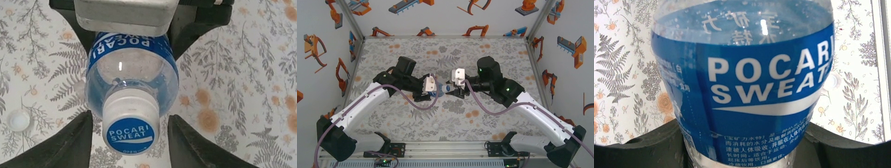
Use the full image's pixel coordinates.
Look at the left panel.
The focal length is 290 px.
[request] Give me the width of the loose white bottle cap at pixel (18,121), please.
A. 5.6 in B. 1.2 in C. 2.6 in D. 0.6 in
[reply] B. 1.2 in
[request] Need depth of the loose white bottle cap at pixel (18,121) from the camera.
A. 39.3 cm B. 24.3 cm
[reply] A. 39.3 cm
